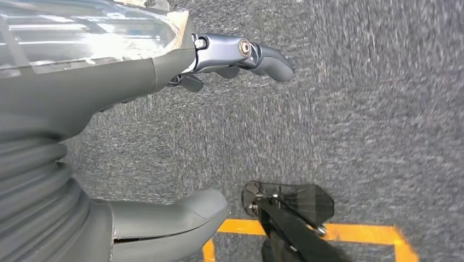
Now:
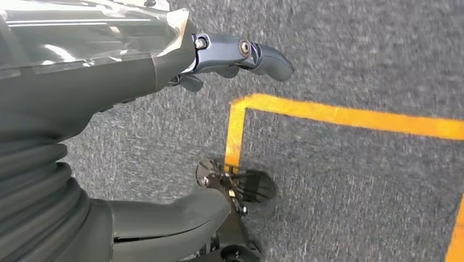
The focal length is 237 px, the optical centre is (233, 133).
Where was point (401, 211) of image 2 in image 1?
out of view
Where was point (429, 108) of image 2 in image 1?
out of view
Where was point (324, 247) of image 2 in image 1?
out of view
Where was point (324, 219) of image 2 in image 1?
out of view
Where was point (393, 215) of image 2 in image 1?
out of view
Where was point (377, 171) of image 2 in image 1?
out of view
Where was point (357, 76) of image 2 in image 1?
out of view
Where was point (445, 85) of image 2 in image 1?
out of view
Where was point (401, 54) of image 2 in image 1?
out of view
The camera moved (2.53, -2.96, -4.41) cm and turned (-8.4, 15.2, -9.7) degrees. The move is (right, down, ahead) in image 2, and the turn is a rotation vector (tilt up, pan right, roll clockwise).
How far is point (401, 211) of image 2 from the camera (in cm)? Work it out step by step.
In image 1: out of view, so can't triangulate
Estimated depth: about 37.4 cm
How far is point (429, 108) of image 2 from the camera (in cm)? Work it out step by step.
In image 1: out of view, so can't triangulate
Estimated depth: about 34.0 cm
